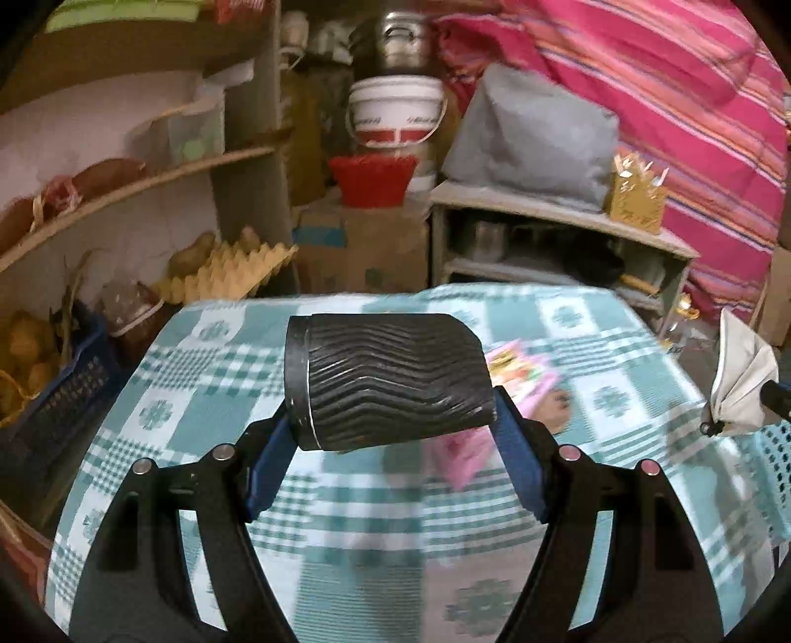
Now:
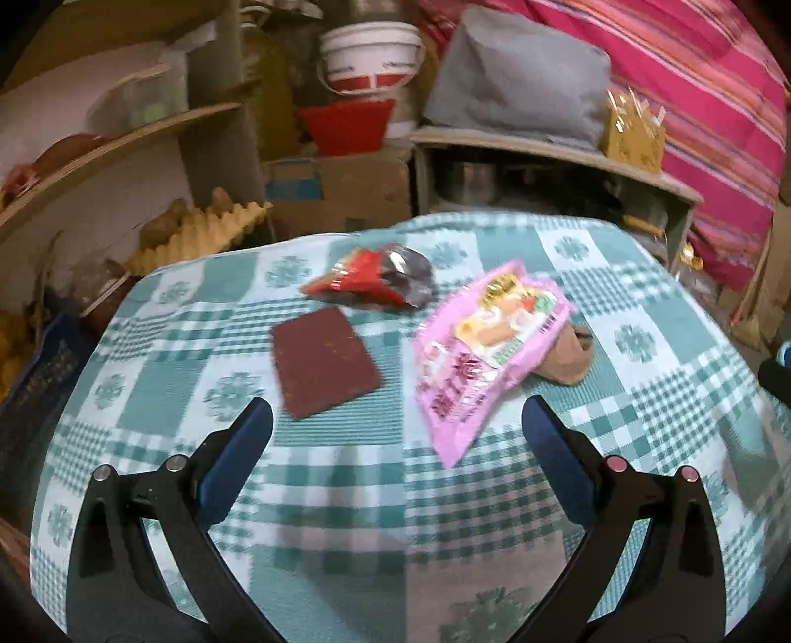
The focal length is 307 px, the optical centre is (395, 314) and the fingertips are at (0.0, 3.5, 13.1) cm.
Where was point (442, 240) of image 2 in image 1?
[457, 308]
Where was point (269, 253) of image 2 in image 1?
[307, 307]
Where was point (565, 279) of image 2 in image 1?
[558, 346]
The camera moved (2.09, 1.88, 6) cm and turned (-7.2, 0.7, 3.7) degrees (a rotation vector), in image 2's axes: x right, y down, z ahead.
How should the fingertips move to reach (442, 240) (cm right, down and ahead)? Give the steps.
Match in image 1: (457, 308)
Lens distortion: too large to triangulate
Estimated depth: about 31.9 cm
Right of the camera: about 5.0 cm
Down from the camera: about -8.0 cm
Offset = (right, down, depth) - fingertips = (5.0, -8.0, 31.9) - (0.0, 3.5, 13.1) = (5.0, -11.5, 18.8) cm
Between the fingers? no
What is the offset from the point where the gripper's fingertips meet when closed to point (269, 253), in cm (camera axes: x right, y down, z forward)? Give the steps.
Match in image 1: (307, 307)
Lens distortion: too large to triangulate
Estimated depth: about 31.5 cm
Right of the camera: about -14.0 cm
Down from the camera: about -6.7 cm
Offset = (right, down, depth) - fingertips = (-14.0, -6.7, 31.5) - (0.0, 3.5, 13.1) = (-14.0, -10.2, 18.4) cm
Between the fingers? no
